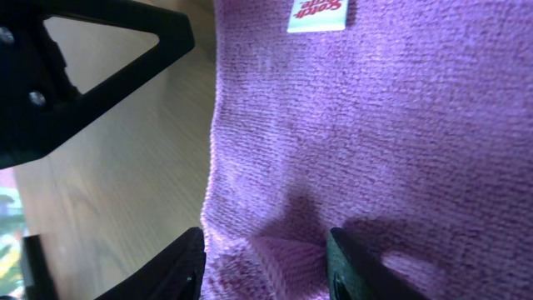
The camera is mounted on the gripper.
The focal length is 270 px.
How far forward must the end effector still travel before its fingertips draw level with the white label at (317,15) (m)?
0.036 metres

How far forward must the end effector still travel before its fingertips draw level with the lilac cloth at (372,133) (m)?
0.010 metres

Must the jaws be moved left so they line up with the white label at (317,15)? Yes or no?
no

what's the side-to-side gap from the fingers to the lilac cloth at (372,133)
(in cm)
3.5 centimetres right

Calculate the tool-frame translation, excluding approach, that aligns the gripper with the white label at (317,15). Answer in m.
0.019 metres right, 0.074 metres up

